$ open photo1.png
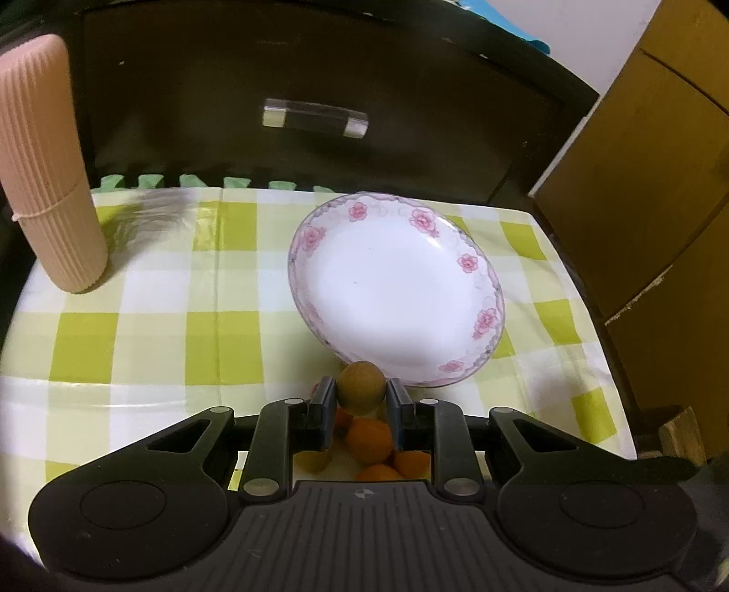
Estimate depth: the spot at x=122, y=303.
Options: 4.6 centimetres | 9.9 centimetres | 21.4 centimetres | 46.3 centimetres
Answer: 21.4 centimetres
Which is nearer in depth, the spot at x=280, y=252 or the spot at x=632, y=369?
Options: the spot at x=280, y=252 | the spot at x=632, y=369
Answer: the spot at x=280, y=252
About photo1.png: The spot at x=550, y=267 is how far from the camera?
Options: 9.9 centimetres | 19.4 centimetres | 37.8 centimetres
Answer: 37.8 centimetres
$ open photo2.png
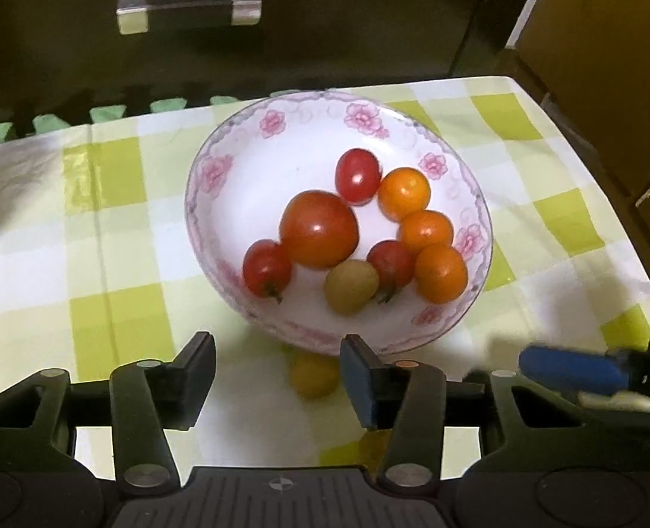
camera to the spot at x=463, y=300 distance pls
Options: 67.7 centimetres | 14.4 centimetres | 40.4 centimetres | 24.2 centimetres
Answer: 24.2 centimetres
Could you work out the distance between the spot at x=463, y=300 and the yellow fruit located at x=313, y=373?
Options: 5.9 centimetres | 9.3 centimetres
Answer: 9.3 centimetres
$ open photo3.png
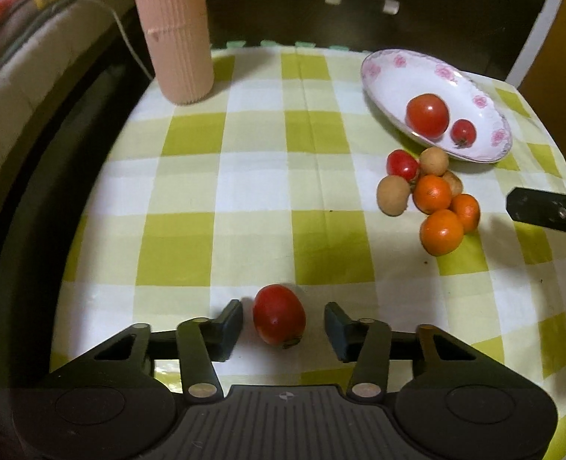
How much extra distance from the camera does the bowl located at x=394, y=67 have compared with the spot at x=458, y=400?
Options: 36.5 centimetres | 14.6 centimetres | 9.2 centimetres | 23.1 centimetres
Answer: 23.1 centimetres
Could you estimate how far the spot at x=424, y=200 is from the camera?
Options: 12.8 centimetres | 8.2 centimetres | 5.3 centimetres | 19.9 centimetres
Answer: 19.9 centimetres
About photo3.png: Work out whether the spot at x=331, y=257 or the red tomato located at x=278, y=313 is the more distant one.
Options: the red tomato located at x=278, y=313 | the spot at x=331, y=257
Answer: the spot at x=331, y=257
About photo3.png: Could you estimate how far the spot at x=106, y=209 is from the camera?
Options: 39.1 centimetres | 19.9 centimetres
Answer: 19.9 centimetres
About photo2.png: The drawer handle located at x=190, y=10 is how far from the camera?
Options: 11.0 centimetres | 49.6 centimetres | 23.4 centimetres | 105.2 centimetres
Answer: 23.4 centimetres
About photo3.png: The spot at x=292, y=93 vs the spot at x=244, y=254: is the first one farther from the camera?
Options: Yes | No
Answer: Yes
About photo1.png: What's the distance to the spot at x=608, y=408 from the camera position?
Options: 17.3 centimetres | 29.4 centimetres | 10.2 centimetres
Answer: 29.4 centimetres
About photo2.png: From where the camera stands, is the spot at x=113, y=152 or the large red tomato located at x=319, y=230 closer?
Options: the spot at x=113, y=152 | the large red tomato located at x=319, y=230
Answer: the large red tomato located at x=319, y=230
